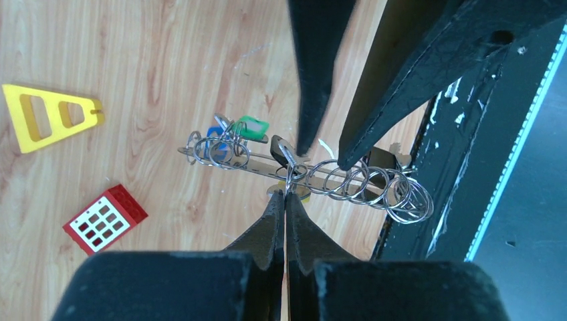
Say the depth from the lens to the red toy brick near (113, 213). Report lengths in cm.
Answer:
40.3 centimeters
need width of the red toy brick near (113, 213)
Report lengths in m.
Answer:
0.063 meters
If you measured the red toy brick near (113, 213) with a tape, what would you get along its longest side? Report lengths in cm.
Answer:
10.1 centimeters
